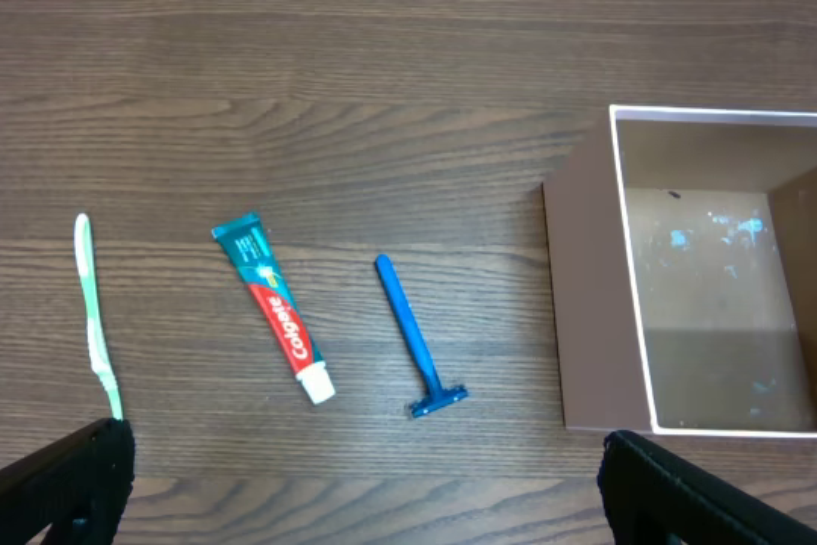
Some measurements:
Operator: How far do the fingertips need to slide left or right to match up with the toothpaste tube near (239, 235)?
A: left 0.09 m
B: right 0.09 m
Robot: A
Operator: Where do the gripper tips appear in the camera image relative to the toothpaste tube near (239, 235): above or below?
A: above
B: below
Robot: B
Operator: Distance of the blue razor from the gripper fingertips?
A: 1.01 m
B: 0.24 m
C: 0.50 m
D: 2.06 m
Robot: B
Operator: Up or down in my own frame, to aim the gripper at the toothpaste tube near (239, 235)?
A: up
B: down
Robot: B
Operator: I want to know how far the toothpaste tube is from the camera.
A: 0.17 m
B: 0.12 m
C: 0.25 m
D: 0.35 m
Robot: D
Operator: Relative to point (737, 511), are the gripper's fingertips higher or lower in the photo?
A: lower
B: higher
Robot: B
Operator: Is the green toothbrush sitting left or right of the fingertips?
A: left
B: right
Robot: A
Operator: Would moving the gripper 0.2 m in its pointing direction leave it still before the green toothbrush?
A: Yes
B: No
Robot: A
